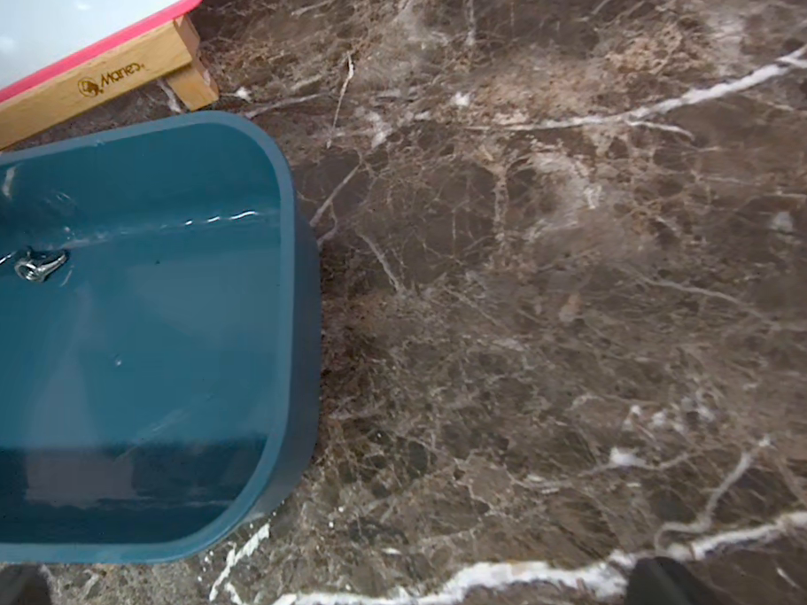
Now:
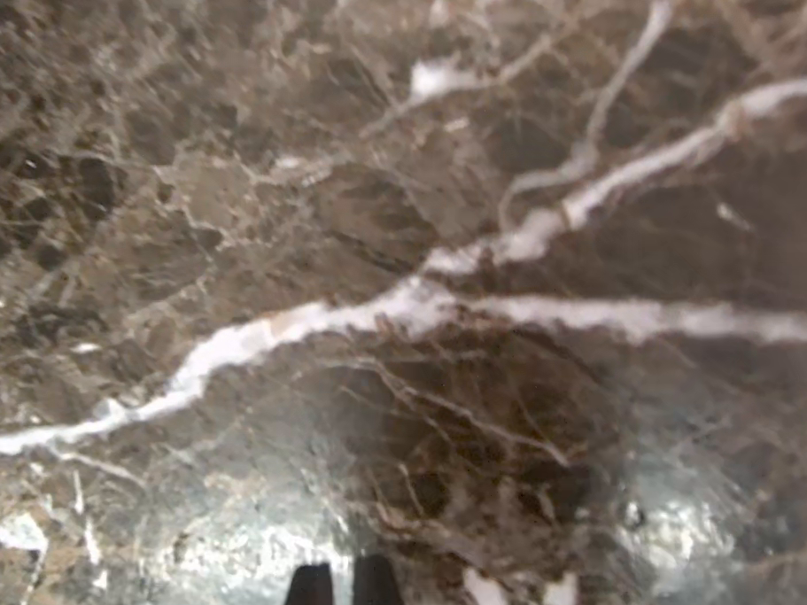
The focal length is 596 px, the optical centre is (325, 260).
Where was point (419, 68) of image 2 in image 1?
[615, 449]
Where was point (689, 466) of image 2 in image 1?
out of view
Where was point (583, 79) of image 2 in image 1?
[704, 480]
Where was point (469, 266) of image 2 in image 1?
[635, 564]
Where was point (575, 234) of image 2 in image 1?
[697, 562]
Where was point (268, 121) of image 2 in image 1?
[526, 453]
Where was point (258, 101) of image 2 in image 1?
[521, 440]
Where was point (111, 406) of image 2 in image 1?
[400, 591]
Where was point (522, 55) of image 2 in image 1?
[672, 458]
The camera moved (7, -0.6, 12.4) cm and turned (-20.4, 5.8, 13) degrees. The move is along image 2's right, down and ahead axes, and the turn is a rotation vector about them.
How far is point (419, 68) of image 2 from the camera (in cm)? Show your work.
Match in image 1: (615, 449)
Lens distortion: small, but non-square pixels can throw off triangulation
Estimated depth ~ 11.4 cm
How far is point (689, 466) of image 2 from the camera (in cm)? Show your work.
Match in image 1: out of view, so can't triangulate
Estimated depth ~ 10.6 cm
